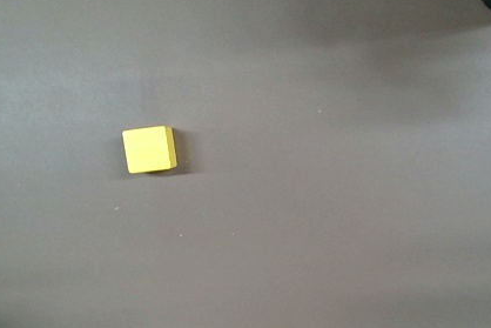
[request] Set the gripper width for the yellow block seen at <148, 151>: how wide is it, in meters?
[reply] Maybe 0.058 meters.
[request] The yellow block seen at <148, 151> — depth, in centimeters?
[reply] I'd say 52.7 centimeters.
